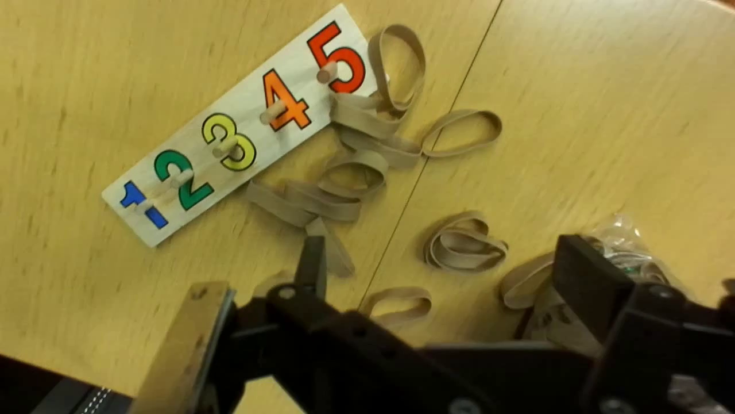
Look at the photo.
- Can you tell how far pixel (275, 27) is from the camera? I need it in cm.
- Close to 26.4 cm.
- which one closer to camera, pixel (575, 194) or pixel (314, 314)?
- Should be pixel (314, 314).
- What is the distance between the camera and pixel (541, 286)? I need it in cm.
- That's 31.2 cm.
- Report the depth value at pixel (598, 395). I need it in cm.
- I'd estimate 7.3 cm.
- What distance separates pixel (394, 171) from the camera? I need it in cm.
- 29.3 cm or so.
- At what distance from the camera does pixel (529, 323) appear? I need it in cm.
- It's roughly 31.9 cm from the lens.
- I want to know how far pixel (575, 194) is from pixel (598, 395). I need it in cm.
- Best guess: 24.7 cm.
